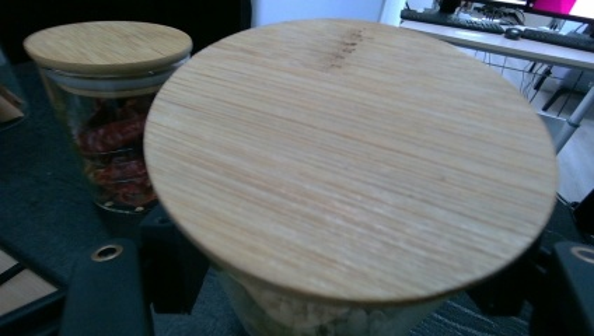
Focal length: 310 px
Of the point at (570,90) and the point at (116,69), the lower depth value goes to the point at (116,69).
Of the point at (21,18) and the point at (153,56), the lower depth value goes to the point at (153,56).
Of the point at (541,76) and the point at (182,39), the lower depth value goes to the point at (182,39).
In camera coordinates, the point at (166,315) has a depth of 11.6 cm.
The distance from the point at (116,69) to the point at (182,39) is 4.0 cm.
